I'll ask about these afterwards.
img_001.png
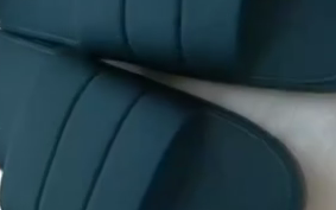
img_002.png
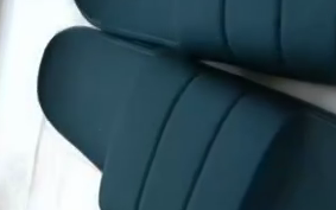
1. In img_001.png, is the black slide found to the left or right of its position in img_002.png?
Left
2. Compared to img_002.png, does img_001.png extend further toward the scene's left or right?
Right
